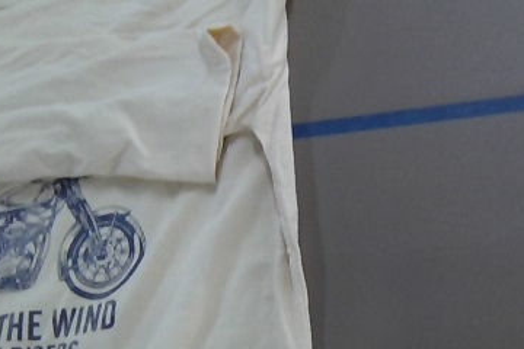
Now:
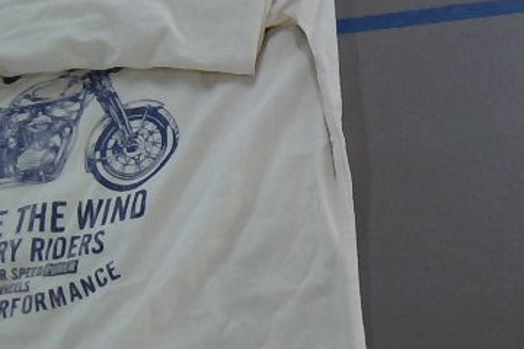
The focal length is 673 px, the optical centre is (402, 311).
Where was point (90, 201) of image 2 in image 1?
[64, 310]
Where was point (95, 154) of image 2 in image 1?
[67, 262]
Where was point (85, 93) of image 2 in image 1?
[56, 199]
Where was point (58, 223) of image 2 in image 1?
[35, 331]
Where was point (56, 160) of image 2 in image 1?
[31, 268]
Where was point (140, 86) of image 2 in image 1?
[108, 192]
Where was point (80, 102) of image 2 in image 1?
[52, 208]
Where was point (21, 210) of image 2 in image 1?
[0, 318]
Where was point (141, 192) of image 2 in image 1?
[111, 302]
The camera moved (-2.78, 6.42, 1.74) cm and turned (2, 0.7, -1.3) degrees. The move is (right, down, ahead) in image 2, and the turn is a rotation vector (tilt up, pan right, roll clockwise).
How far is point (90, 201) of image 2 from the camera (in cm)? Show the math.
Same point in image 1: (64, 310)
Lens distortion: small
Corrected for the turn = (64, 310) rotated by (-2, -0.7, 1.3) degrees = (53, 326)
Parallax in y = 326 − 201 = 125 px
Pixels from centre = 326 − 311 = 15 px
Depth = (focal length × move down − pixels from centre × move ahead) ÷ parallax = (673 × 6.42 − 15 × 1.74) ÷ 125 = (4320.66 − 26.1) ÷ 125 = 4294.56 ÷ 125 = 34.4 cm
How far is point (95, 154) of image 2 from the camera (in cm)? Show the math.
Same point in image 1: (67, 262)
Lens distortion: small
Corrected for the turn = (67, 262) rotated by (-2, -0.7, 1.3) degrees = (58, 278)
Parallax in y = 278 − 154 = 124 px
Pixels from centre = 278 − 311 = -33 px
Depth = (focal length × move down − pixels from centre × move ahead) ÷ parallax = (673 × 6.42 − (-33) × 1.74) ÷ 124 = (4320.66 − (-57.42)) ÷ 124 = 4378.08 ÷ 124 = 35.3 cm
